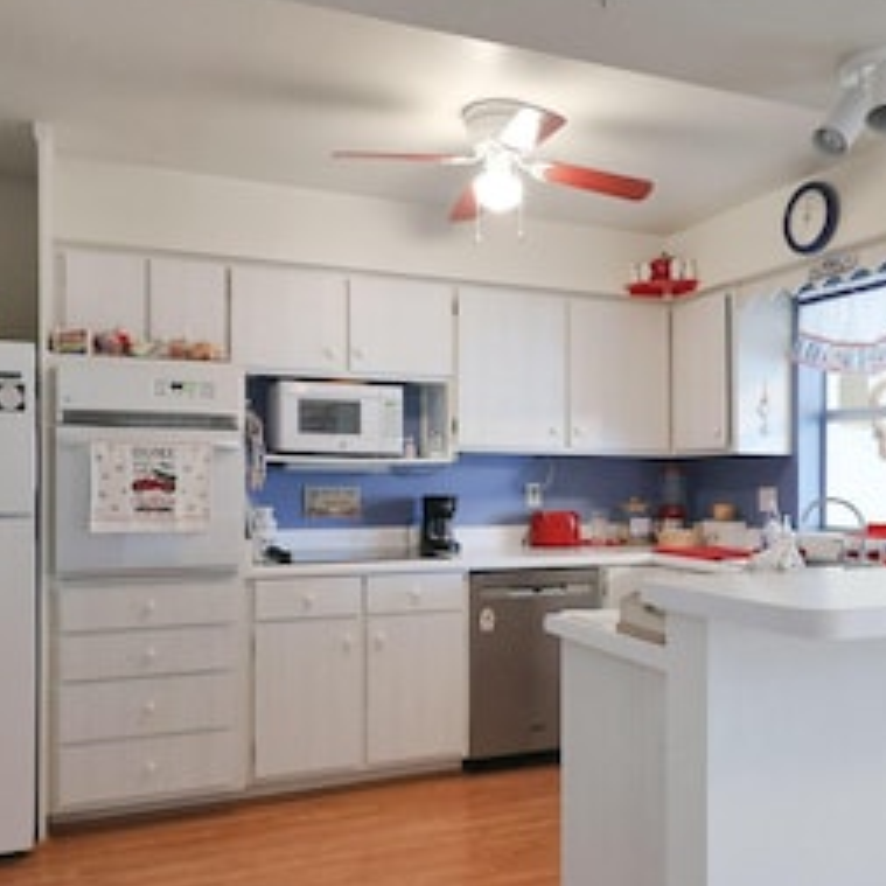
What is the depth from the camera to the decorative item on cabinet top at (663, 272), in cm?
437.9
